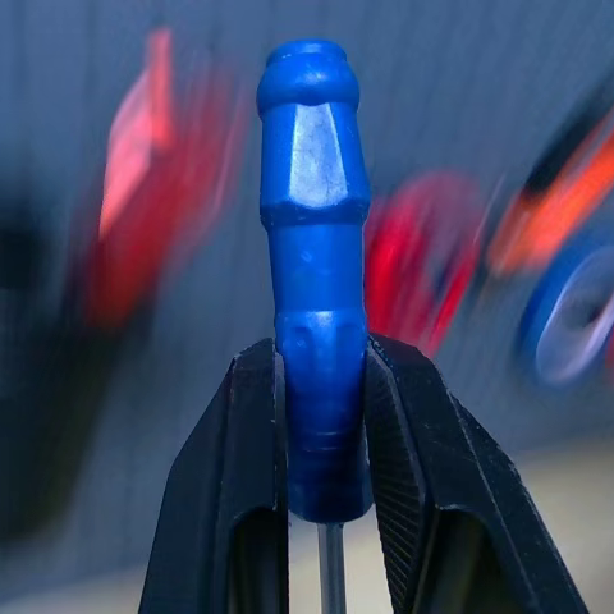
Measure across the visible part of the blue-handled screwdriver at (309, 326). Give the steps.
Real span ≈ 1.7 cm
Edges: (276, 328), (365, 325)
Span in pixels = √((365 - 276)² + (328 - 325)²) = 89 px
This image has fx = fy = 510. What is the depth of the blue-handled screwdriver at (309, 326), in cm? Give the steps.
Depth = focal length · real span / span in pixels = 510 · 1.7 / 89 = 9.7 cm
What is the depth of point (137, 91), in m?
0.226
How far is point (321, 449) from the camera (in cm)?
9.4
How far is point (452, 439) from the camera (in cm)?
6.7
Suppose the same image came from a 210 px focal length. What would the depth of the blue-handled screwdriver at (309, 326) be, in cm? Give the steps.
Depth = focal length · real span / span in pixels = 210 · 1.7 / 89 = 4.0 cm
